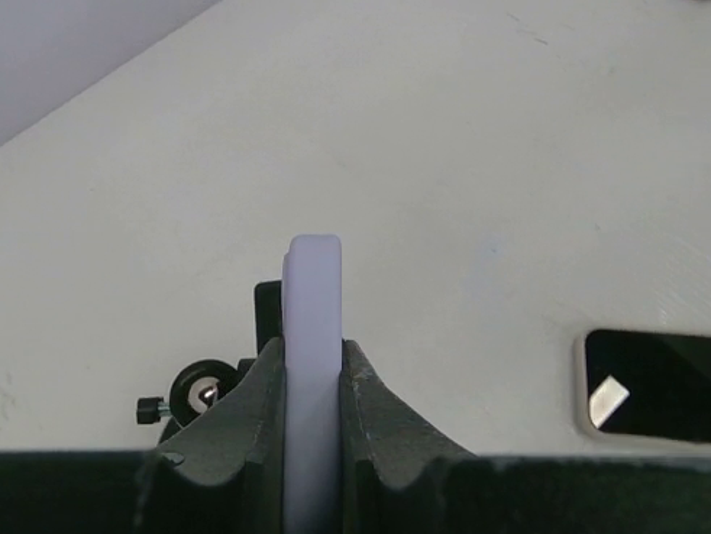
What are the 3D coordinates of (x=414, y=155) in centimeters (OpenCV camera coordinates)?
(4.8, -9.0, 47.0)

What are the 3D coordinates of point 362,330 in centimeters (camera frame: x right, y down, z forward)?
(0.5, 4.5, 39.8)

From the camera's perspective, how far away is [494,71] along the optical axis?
0.508 m

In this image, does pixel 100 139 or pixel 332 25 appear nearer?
pixel 100 139

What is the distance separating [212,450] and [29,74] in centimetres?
54.8

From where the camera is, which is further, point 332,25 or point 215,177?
point 332,25

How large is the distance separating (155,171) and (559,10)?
0.395m

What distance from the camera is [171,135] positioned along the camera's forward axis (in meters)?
0.506

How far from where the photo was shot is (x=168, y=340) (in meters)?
0.406

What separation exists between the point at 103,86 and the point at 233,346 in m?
0.319

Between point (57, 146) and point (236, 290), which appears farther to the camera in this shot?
point (57, 146)

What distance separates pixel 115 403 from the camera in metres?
0.385

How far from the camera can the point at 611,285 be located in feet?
1.314

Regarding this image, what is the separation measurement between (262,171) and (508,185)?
19.9cm

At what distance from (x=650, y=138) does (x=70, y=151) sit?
0.495 metres

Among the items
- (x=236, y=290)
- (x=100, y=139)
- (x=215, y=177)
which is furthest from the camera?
(x=100, y=139)

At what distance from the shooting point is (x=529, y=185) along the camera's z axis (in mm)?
447

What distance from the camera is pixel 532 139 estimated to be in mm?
468

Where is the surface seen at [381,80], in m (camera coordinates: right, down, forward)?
(0.023, -0.166, 0.515)

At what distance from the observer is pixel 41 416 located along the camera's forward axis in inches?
15.14

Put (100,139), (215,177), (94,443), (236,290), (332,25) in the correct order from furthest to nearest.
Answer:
(332,25) → (100,139) → (215,177) → (236,290) → (94,443)

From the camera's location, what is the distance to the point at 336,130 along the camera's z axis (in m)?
0.490

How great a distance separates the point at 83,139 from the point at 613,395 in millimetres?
482
